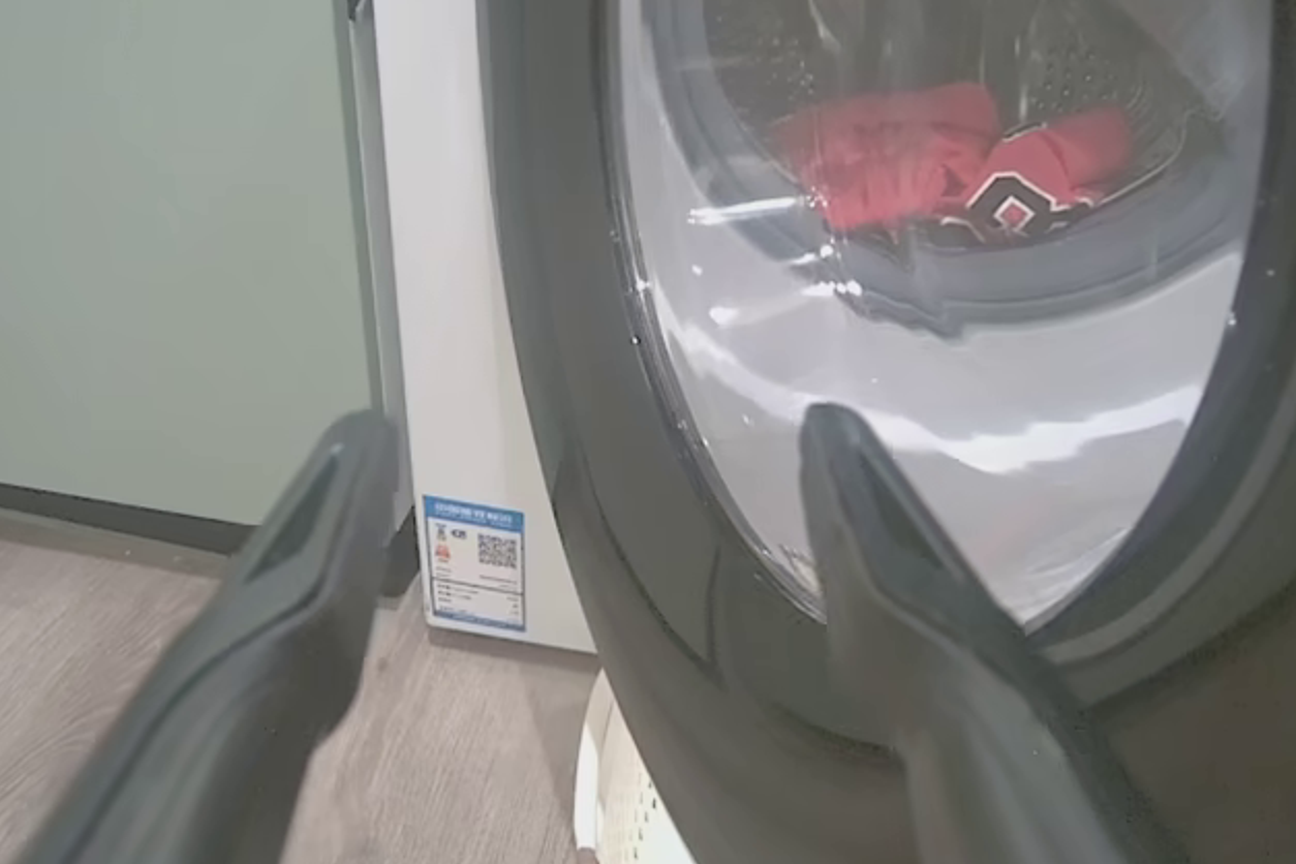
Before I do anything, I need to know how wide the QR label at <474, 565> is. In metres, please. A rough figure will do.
Approximately 0.07 metres
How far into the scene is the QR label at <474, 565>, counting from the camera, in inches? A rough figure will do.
Approximately 28 inches
